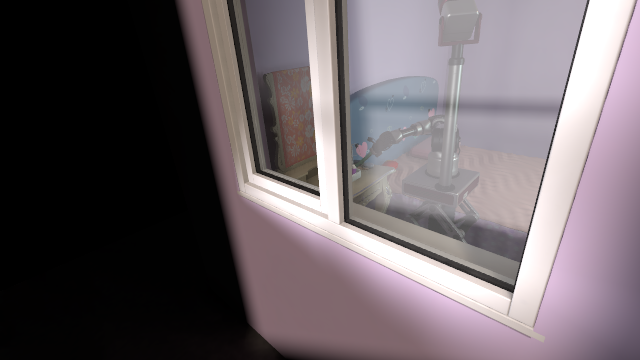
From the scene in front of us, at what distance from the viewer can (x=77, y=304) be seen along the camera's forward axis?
225.7cm

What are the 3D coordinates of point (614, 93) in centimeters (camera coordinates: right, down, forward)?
(43.4, -12.8, 45.4)

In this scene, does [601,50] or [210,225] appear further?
[210,225]

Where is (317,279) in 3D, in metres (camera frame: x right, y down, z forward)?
(-0.010, 0.391, 1.210)

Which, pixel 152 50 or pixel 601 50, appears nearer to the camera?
pixel 601 50

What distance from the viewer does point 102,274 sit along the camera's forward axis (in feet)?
8.345

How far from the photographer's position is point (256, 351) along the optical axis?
5.948ft

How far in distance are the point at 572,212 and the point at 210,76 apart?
1207mm

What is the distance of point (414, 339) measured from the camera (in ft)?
3.101

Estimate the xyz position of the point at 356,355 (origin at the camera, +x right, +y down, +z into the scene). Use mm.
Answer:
(144, 691, 1211)

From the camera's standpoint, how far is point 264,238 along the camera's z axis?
139.9 cm

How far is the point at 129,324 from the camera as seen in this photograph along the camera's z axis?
2.058 meters

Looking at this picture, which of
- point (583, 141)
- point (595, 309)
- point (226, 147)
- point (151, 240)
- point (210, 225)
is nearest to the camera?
point (583, 141)

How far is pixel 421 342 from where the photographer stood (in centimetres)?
92.8

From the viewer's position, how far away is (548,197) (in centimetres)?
56.1

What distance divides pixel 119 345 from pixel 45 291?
1.036 m

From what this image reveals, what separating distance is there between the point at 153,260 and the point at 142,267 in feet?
0.327

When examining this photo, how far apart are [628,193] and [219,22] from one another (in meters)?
1.198

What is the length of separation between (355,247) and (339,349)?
58.0cm

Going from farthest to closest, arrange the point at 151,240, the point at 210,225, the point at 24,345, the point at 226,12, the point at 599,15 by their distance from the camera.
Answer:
the point at 151,240 > the point at 24,345 > the point at 210,225 > the point at 226,12 > the point at 599,15

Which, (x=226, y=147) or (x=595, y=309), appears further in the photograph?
(x=226, y=147)

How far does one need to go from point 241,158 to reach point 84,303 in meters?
1.964

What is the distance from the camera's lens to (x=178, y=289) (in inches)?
91.48
